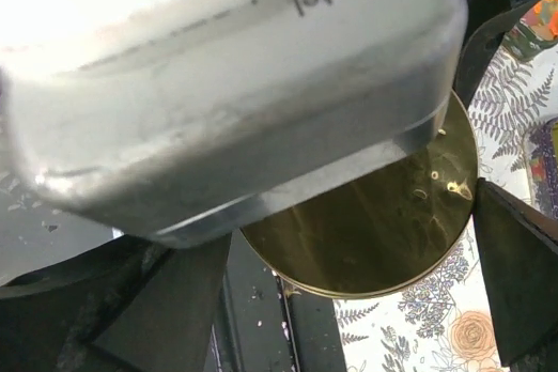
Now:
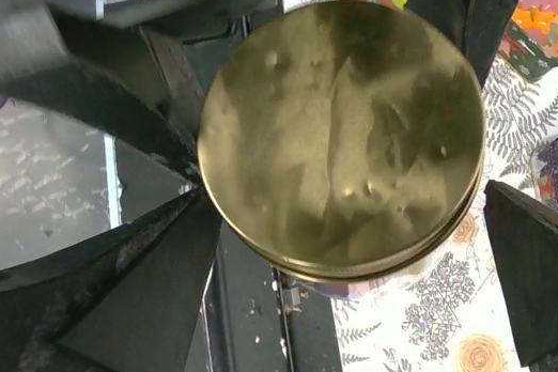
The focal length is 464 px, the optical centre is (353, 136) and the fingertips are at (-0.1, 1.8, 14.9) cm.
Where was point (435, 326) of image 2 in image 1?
[431, 305]
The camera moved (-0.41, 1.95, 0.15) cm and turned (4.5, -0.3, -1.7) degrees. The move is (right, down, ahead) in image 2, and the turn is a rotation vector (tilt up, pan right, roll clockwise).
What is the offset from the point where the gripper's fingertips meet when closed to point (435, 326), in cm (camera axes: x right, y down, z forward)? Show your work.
In image 1: (431, 305)
Lens distortion: small
With the camera's turn undone = (431, 305) rotated by (-4.5, 0.3, 1.7) degrees = (430, 350)
Disparity in y = 350 - 326 = 24 px
Pixels from centre = 350 - 136 = 214 px
Depth = (focal length * move down - pixels from centre * move ahead) / disparity = (464 * 1.95 - 214 * 0.15) / 24 = (904.8 - 32.1) / 24 = 872.7 / 24 = 36.4 cm
Right of the camera = (x - centre x) * depth / focal length = (435 - 353) * 36.4 / 464 = 6.4 cm
Down from the camera = (y - centre y) * depth / focal length = (326 - 136) * 36.4 / 464 = 14.9 cm
From the fingertips = (right, down, depth) - fingertips = (6.4, 14.9, 36.4) - (-0.1, 1.8, 14.9) = (6.5, 13.1, 21.5) cm
Would closing now pinch that exact spot? no
